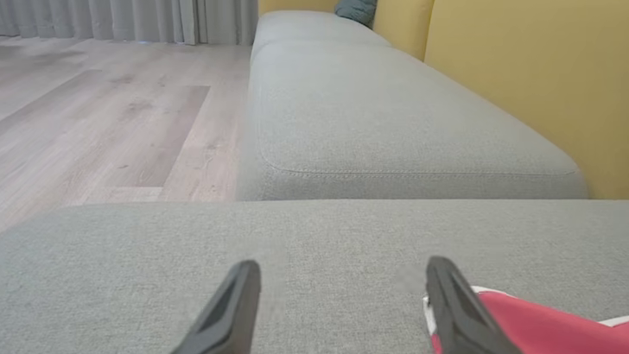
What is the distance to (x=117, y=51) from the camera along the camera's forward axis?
3179mm

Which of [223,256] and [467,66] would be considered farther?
[467,66]

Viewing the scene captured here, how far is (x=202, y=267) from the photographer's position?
32.3 centimetres

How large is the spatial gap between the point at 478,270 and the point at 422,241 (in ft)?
0.19

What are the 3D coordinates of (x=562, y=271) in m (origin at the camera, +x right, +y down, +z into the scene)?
(0.199, 0.075, 0.319)

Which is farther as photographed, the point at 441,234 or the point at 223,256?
the point at 441,234

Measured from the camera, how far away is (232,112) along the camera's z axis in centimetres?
199.8

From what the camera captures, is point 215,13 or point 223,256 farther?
point 215,13

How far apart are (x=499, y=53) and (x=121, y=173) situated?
3.714 ft

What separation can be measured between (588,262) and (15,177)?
4.819 ft

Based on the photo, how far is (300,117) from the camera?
0.74 m

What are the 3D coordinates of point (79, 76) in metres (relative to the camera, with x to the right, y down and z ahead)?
(-1.282, -0.543, 2.452)

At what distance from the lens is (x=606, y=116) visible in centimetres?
69.5

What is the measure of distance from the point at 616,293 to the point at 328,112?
1.784 ft

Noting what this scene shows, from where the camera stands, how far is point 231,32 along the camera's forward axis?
3.67 m

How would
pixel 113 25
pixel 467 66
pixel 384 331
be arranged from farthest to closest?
pixel 113 25, pixel 467 66, pixel 384 331

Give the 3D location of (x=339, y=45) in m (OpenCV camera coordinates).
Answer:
(0.085, -0.431, 1.461)

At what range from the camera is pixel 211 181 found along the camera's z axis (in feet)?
4.35

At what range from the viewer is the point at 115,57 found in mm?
2952

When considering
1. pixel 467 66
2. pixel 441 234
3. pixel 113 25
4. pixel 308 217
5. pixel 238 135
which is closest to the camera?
pixel 441 234

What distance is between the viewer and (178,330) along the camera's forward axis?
25.9 cm

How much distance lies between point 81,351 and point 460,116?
0.70 metres

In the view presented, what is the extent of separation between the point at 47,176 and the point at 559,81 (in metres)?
1.38
